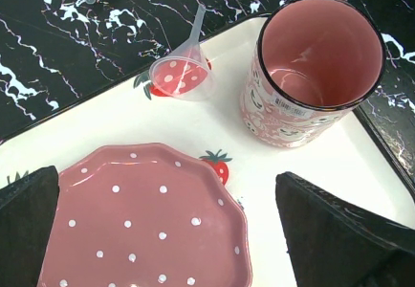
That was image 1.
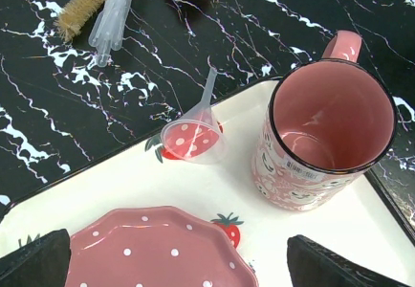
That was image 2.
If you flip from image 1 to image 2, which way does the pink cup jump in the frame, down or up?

Down.

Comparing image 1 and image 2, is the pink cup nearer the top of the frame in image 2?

No.

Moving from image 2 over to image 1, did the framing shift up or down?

Down.

